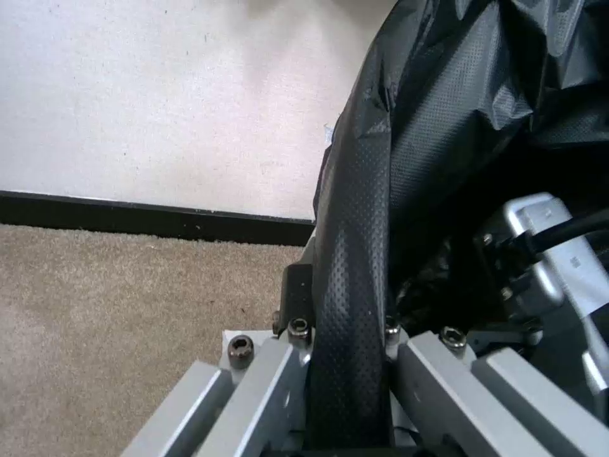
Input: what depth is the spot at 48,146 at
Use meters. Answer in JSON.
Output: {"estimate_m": 0.478}
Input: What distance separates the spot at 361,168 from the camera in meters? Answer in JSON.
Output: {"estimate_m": 0.114}
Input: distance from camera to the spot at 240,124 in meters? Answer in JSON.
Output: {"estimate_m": 0.508}
